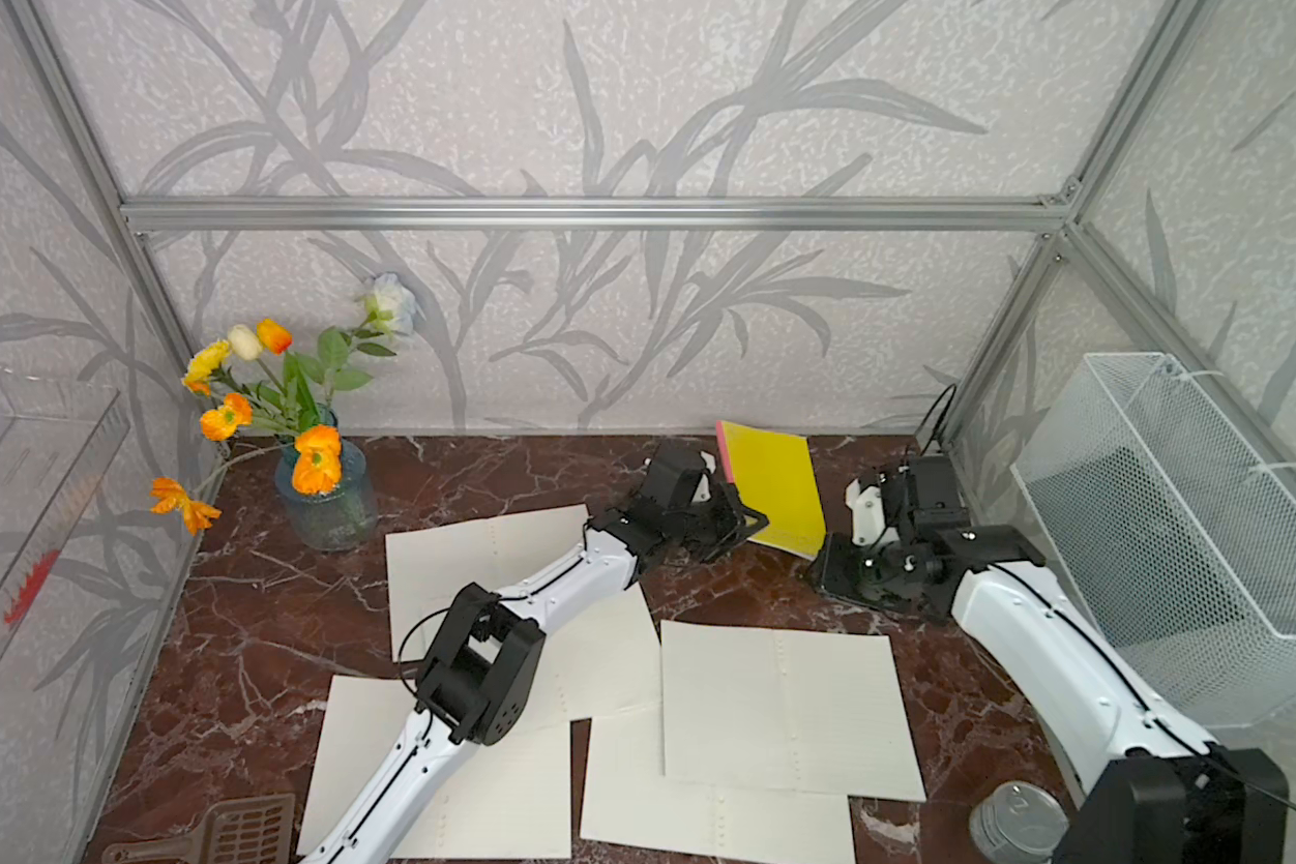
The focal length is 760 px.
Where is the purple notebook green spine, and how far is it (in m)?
(797, 710), 0.929 m
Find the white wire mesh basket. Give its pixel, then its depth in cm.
(1243, 625), 60.7 cm
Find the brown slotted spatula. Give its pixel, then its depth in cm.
(274, 816), 84.7 cm
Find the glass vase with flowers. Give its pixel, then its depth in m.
(266, 388), 0.959 m
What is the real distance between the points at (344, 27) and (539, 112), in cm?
22.8
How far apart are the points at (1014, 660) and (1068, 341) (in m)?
0.661
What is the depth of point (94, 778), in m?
0.934
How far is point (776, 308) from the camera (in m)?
1.111
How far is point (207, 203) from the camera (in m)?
0.958
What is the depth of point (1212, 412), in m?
0.742
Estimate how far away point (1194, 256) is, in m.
0.808
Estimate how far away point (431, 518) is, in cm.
113.1
